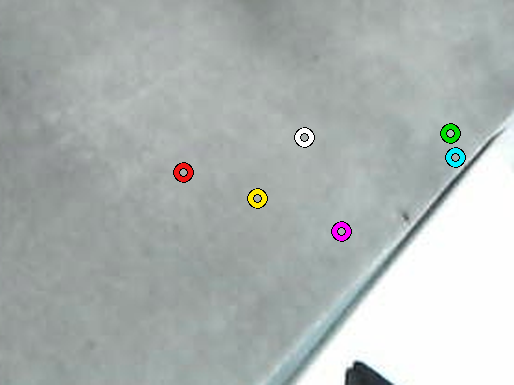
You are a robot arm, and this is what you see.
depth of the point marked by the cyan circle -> approx. 52.8cm
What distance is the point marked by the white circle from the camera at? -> approx. 47.1cm
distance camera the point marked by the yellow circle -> approx. 43.1cm
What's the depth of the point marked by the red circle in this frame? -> approx. 41.4cm
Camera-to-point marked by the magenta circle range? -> approx. 45.0cm
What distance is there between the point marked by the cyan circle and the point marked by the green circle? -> approx. 1.7cm
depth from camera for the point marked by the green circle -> approx. 53.6cm
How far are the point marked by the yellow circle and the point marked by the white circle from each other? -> approx. 5.9cm
